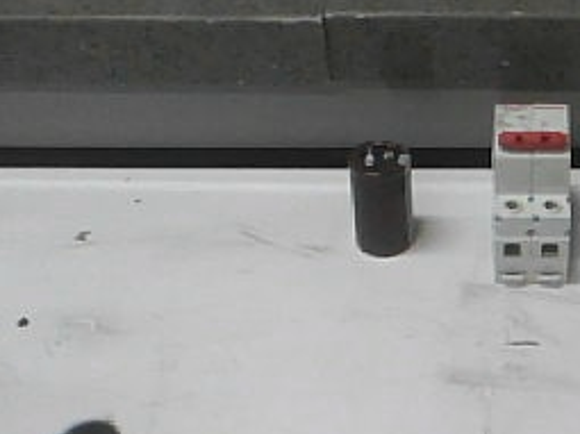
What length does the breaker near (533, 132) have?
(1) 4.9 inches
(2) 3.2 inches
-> 2
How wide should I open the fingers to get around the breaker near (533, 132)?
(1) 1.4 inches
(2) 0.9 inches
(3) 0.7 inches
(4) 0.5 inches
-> 1
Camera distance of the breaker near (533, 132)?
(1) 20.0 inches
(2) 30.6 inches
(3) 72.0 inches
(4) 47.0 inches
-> 1
